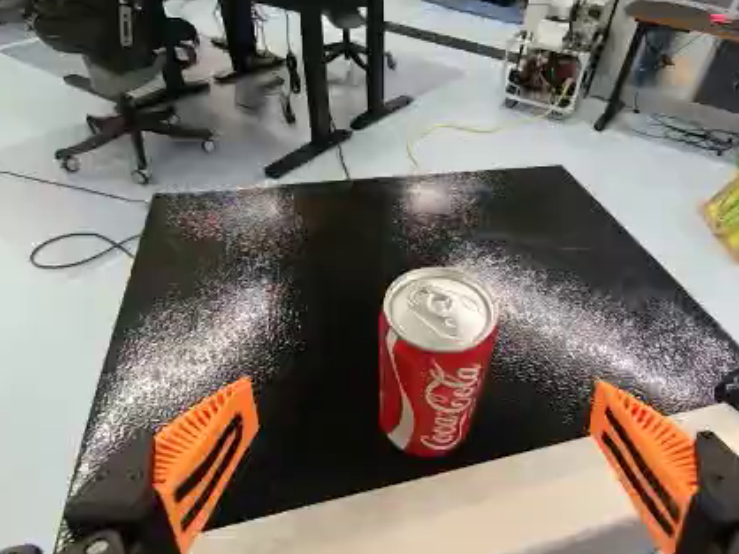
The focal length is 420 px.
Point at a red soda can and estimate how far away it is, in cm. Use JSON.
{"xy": [439, 361], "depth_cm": 19.2}
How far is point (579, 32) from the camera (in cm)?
259.8
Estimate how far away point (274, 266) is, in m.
0.368
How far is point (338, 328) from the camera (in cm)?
32.8
